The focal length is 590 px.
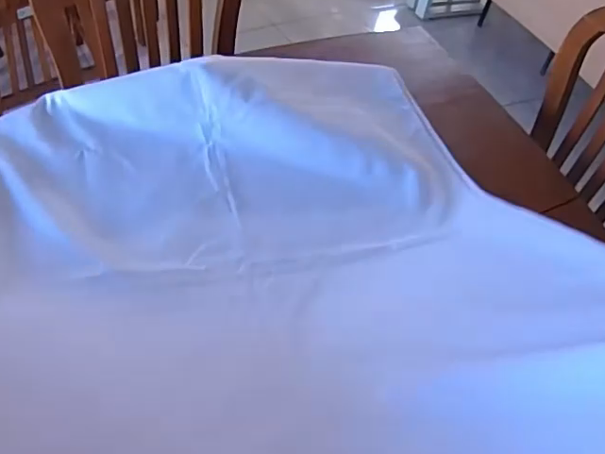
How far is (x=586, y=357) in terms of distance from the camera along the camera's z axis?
427mm

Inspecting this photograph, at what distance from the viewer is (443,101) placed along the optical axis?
3.472ft

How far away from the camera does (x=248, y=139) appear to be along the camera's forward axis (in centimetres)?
84.8

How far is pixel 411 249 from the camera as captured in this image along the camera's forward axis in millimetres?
766

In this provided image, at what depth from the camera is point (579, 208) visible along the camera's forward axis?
3.217 feet

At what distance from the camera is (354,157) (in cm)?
86.1

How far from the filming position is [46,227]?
0.721m

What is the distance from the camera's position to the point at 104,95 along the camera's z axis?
87.3cm

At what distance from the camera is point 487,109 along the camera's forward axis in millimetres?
1064
